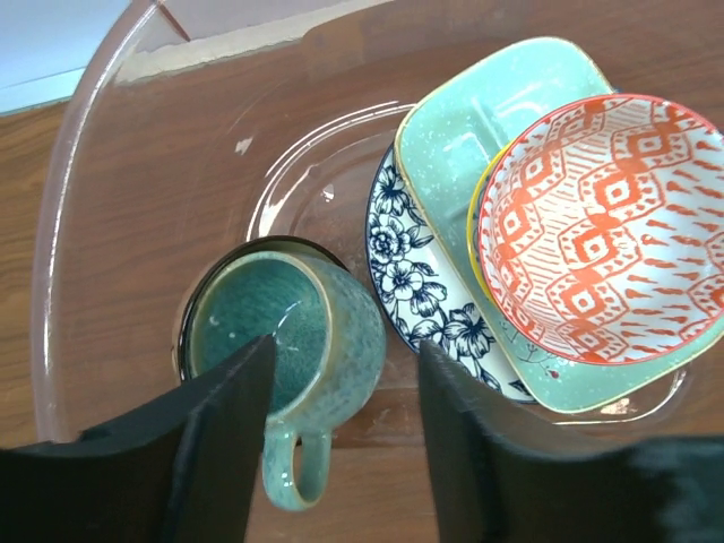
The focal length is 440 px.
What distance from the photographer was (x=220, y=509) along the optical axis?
0.312 feet

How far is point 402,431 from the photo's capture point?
1.102 ft

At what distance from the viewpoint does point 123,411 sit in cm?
34.7

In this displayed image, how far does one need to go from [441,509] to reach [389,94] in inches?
11.96

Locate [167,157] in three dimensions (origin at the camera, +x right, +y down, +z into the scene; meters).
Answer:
(-0.164, -0.096, 0.358)

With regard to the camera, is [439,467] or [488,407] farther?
[439,467]

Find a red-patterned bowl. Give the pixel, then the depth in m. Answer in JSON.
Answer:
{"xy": [600, 226], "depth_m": 0.236}

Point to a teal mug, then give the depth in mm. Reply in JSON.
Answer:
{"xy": [287, 333], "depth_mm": 274}

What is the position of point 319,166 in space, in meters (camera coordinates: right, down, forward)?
(-0.040, -0.086, 0.351)

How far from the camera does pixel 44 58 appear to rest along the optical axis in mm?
356

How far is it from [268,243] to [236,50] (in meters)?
0.109

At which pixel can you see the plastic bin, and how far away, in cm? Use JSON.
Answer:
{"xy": [108, 226], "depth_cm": 35.7}

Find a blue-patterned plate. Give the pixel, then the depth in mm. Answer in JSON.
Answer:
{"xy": [405, 272], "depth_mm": 296}

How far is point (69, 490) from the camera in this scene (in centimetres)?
4.9

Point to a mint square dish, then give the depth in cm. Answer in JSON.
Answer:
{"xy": [475, 125], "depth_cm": 28.4}

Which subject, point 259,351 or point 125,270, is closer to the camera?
point 259,351

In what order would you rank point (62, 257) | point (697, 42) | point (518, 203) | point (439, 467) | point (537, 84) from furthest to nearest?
point (697, 42)
point (537, 84)
point (518, 203)
point (62, 257)
point (439, 467)

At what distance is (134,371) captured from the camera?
34.9cm

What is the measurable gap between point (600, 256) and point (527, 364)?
0.269 feet

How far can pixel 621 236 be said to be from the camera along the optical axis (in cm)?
23.3

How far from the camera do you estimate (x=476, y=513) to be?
0.075 metres

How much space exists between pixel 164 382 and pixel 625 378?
329mm
